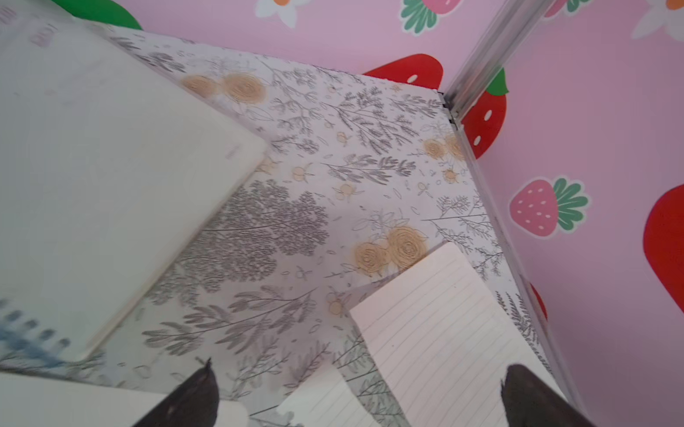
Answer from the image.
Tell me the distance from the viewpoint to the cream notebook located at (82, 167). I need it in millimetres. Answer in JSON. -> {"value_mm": 211}
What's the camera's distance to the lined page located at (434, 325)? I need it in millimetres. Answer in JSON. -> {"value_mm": 259}
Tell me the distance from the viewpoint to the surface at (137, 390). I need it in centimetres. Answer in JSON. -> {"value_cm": 17.1}
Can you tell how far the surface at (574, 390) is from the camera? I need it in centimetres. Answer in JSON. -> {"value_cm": 27.4}
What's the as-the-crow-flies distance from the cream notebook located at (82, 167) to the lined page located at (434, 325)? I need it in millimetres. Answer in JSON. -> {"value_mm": 293}
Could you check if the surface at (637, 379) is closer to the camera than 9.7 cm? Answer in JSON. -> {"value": false}
